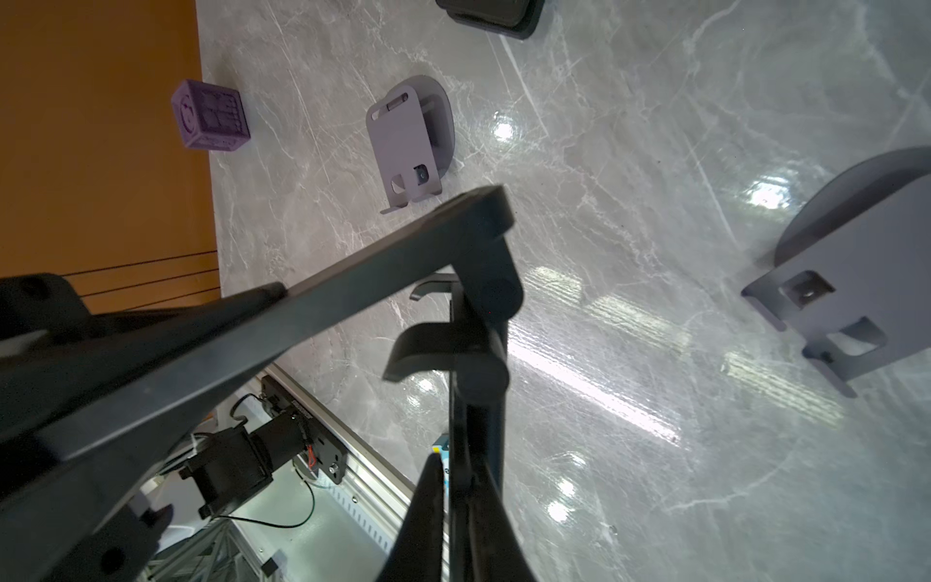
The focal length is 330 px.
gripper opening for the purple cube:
79mm
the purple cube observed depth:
382mm
